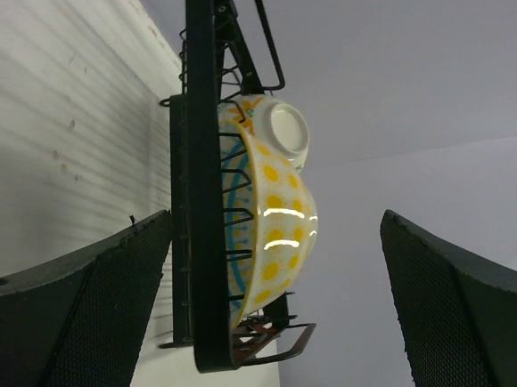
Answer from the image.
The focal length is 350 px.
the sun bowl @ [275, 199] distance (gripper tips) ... 2 centimetres
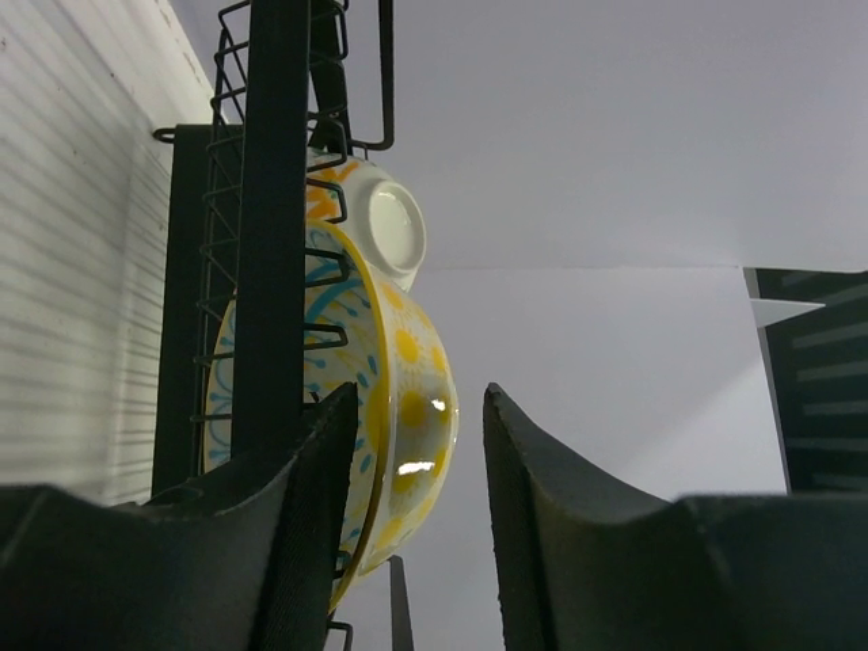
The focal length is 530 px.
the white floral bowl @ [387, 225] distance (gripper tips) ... 17 centimetres
